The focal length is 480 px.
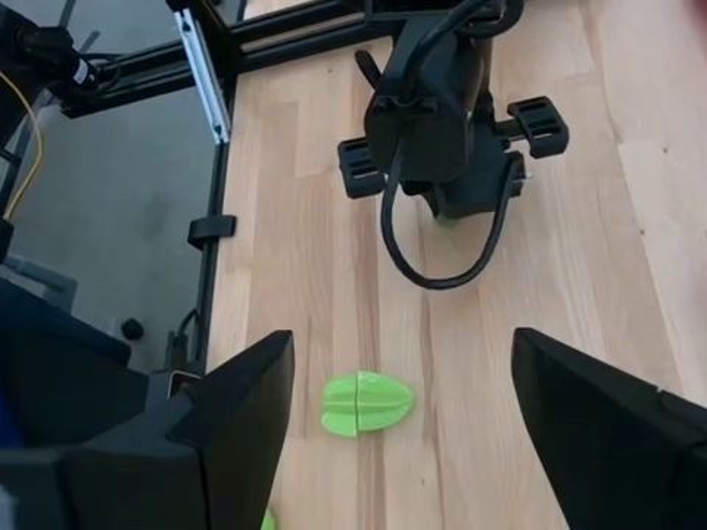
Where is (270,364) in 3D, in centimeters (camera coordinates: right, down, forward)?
(-1.5, 1.8, 8.5)

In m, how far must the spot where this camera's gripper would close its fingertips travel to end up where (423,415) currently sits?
0.32

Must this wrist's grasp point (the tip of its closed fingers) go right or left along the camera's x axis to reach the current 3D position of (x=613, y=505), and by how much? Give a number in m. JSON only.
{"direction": "right", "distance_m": 0.028}

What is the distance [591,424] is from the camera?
7.4 cm

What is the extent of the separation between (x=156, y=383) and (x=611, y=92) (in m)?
0.52

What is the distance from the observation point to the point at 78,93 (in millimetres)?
668

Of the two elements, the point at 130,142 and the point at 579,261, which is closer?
the point at 579,261

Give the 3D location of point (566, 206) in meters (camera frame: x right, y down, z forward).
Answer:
(0.195, -0.053, 0.436)

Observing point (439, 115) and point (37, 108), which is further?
point (37, 108)

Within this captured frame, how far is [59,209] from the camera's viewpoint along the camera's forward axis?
6.225ft

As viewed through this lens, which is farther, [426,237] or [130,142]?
[130,142]

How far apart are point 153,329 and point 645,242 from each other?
1.45 meters

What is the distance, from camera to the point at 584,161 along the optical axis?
0.45 meters

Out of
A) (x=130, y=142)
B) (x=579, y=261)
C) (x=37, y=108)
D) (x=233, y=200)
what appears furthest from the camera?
(x=37, y=108)

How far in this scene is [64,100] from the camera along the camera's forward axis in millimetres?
672

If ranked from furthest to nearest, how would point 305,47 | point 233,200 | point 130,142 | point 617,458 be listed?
1. point 130,142
2. point 305,47
3. point 233,200
4. point 617,458

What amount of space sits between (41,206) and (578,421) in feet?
7.51

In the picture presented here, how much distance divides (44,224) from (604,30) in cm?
205.1

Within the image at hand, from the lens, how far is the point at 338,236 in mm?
497

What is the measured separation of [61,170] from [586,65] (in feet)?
6.93

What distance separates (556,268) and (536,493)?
18.5cm

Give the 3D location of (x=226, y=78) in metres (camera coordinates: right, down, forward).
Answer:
(-0.165, -0.242, 0.618)

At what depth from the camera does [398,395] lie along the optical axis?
0.39 meters

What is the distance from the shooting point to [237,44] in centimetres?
62.1

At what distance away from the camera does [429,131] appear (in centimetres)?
26.1

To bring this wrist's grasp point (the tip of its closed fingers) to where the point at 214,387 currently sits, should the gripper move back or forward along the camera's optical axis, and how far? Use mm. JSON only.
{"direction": "back", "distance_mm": 34}

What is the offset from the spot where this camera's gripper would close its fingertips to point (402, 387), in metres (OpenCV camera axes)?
(0.031, 0.083, 0.288)
